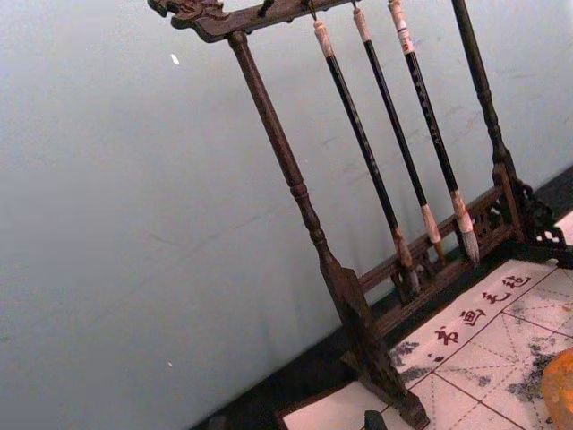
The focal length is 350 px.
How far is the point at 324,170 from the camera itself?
1.316ft

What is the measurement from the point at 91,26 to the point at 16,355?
29.9 cm

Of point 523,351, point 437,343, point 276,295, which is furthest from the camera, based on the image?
point 276,295

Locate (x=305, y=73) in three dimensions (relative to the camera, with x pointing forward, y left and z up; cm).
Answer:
(38.1, -1.9, 14.8)

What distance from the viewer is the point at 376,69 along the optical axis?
0.884 feet

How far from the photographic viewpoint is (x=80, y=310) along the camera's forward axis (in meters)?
0.328

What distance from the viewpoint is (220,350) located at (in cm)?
37.8

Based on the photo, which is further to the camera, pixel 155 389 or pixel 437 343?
pixel 155 389

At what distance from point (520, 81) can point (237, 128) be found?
1.376 feet

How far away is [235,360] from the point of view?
385mm

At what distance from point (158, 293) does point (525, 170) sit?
0.526 m

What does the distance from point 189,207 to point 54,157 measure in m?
0.123

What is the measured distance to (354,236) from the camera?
1.389 feet

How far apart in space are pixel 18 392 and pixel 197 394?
16.1 cm

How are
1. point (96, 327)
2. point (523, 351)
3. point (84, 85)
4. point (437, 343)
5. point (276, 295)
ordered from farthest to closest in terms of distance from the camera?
point (276, 295) > point (96, 327) > point (84, 85) > point (437, 343) > point (523, 351)

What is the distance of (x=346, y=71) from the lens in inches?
15.68

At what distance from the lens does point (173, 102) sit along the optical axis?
334 mm

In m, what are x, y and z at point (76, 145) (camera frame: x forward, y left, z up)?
(0.310, 0.187, 0.057)

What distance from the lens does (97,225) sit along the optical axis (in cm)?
32.3

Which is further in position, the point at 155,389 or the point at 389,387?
the point at 155,389

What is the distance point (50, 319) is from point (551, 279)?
16.91 inches

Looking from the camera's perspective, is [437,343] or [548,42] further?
[548,42]

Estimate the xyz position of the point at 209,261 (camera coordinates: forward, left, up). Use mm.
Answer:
(363, 81, -53)
